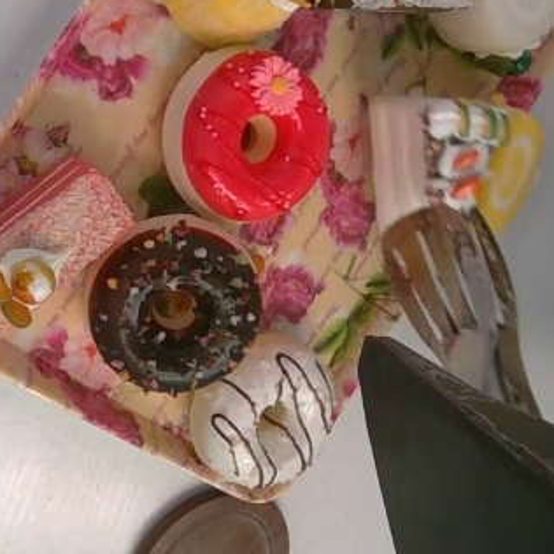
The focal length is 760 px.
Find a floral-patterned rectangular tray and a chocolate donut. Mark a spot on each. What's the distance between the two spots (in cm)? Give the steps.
Floral-patterned rectangular tray: pixel (92, 106), depth ≈ 28.1 cm
Chocolate donut: pixel (174, 290), depth ≈ 27.9 cm
Offset across the image ≈ 7.5 cm
Depth offset = 28.1 - 27.9 = 0.2 cm
Distance = √(offset across the image² + depth offset²) = √(7.5² + 0.2²) = 7.5 cm
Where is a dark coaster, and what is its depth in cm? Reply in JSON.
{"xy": [214, 549], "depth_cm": 36.2}
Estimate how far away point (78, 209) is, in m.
0.25
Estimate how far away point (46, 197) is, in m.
0.25
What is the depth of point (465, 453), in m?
0.10
